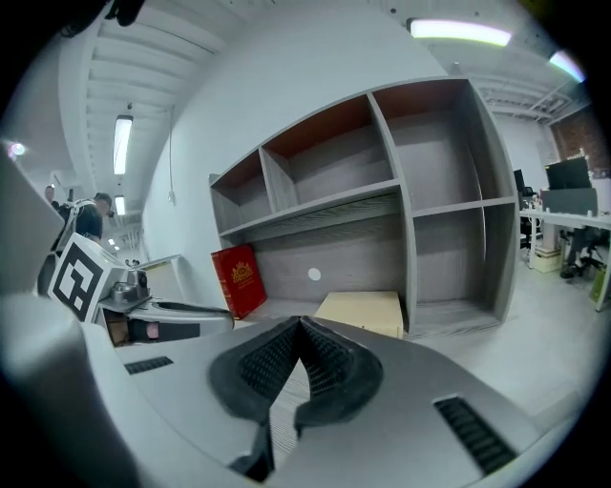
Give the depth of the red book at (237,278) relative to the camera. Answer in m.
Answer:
0.508
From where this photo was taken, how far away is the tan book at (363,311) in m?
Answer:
0.335
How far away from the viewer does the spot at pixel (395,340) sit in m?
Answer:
0.063
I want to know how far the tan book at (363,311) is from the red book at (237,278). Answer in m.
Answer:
0.443
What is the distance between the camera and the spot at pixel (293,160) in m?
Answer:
0.451
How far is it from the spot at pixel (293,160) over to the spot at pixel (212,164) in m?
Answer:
0.547
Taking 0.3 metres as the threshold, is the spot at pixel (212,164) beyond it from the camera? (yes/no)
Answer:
Yes.
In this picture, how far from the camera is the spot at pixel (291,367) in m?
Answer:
0.090
